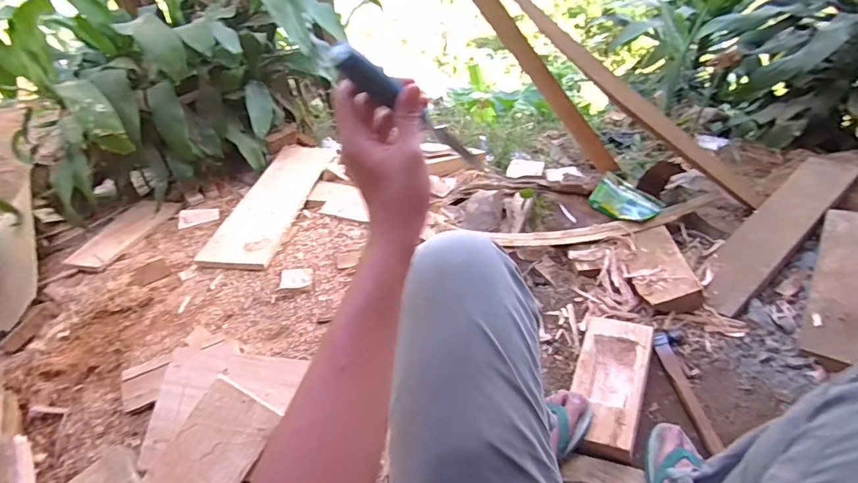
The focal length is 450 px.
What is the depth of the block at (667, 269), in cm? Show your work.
Opposite edges: (635, 233), (685, 312)
Real size ~ 21.6 cm
Size in pixels = sqrt((685 - 635)**2 + (312 - 233)**2) = 93 px
Depth = focal length * real size / size in pixels = 450 * 21.6 / 93 = 104.5 cm
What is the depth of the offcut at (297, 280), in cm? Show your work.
Opposite edges: (280, 279), (313, 278)
Real size ~ 7.9 cm
Size in pixels = sqrt((313 - 280)**2 + (279 - 278)**2) = 33 px
Depth = focal length * real size / size in pixels = 450 * 7.9 / 33 = 107.7 cm
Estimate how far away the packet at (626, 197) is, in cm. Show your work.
Opposite edges: (598, 182), (657, 215)
Real size ~ 18.3 cm
Size in pixels = sqrt((657 - 598)**2 + (215 - 182)**2) = 68 px
Depth = focal length * real size / size in pixels = 450 * 18.3 / 68 = 121.1 cm
